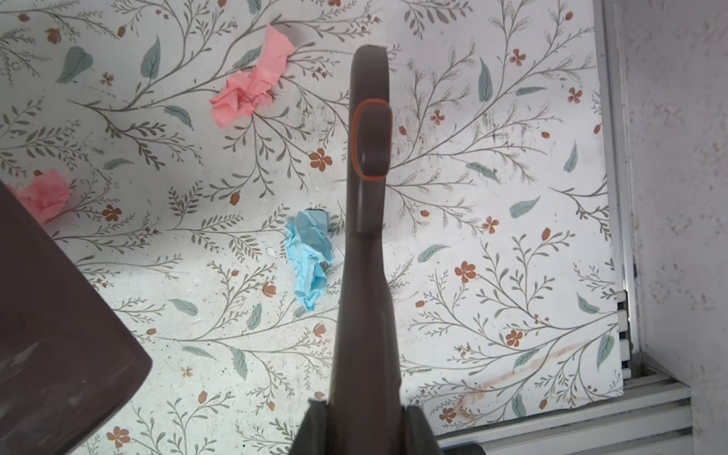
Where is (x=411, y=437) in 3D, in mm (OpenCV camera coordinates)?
(11, 46, 77)

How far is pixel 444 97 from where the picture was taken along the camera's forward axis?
296 millimetres

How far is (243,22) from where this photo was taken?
28.2cm

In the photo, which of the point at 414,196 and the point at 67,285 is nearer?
the point at 67,285

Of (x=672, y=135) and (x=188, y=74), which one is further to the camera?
(x=672, y=135)

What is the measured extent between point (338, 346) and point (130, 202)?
27.1cm

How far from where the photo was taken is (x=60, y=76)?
0.275 metres

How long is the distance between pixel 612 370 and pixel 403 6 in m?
0.374

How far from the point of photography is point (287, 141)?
0.290 meters

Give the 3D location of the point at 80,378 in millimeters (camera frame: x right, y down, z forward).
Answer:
(-125, 63, 146)

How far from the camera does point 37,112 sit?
10.83 inches

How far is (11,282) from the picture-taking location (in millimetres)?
141

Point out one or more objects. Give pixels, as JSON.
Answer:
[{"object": "brown brush", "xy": [367, 254]}]

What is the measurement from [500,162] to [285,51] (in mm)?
204

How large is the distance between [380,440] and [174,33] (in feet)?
1.063

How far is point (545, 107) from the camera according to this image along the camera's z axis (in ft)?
0.991

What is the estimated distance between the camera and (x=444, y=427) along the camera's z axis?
31.2 cm

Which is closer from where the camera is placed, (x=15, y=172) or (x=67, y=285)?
(x=67, y=285)
